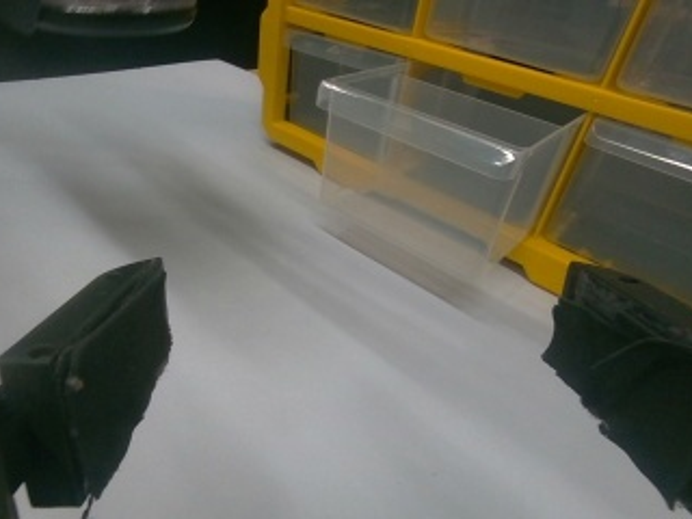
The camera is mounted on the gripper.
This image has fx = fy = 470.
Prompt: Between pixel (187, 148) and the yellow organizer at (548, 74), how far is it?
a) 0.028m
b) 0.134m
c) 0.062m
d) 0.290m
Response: d

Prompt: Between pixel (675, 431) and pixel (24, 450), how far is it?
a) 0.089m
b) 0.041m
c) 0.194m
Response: a

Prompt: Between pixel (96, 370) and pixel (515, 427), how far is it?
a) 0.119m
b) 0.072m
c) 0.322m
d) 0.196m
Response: d

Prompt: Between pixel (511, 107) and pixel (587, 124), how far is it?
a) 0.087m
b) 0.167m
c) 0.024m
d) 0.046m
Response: d

